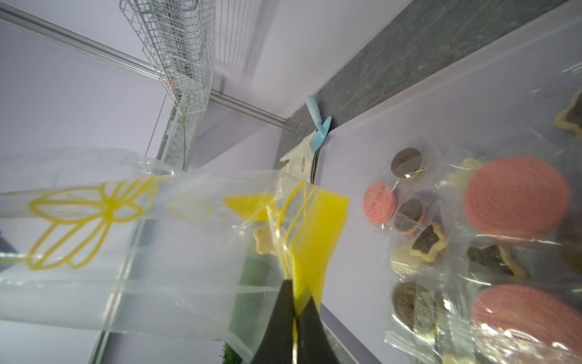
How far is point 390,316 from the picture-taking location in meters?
0.19

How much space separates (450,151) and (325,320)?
9.55 inches

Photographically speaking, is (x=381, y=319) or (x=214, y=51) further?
(x=214, y=51)

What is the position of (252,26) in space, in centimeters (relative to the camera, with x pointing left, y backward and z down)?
(8.3, -43.3, -29.8)

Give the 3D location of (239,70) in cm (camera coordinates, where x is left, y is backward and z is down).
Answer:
(15.4, -59.3, -28.8)

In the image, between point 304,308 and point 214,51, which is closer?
point 304,308

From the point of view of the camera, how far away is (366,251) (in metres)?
0.24

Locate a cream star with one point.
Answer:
(263, 241)

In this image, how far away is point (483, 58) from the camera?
17.1cm

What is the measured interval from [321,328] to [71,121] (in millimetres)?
931

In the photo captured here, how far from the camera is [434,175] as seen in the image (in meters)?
0.18

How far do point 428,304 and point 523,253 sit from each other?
70mm

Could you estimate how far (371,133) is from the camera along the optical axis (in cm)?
27.9

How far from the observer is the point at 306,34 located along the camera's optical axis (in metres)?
0.41

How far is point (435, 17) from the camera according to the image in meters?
0.23

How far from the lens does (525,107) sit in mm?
139

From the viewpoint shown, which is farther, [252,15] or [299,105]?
[299,105]

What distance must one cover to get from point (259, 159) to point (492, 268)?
0.74 meters
